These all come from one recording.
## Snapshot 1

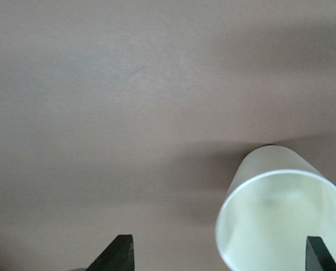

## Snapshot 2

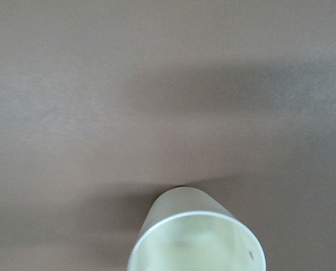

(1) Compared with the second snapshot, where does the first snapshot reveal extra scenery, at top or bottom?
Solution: Bottom.
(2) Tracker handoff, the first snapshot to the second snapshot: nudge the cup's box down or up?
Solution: Down.
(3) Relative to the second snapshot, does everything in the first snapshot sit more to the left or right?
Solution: Right.
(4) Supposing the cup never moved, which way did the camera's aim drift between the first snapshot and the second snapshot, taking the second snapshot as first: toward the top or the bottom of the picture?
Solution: The bottom.
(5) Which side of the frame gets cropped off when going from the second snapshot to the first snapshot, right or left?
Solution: Right.
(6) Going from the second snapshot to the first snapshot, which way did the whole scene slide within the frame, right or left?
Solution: Right.
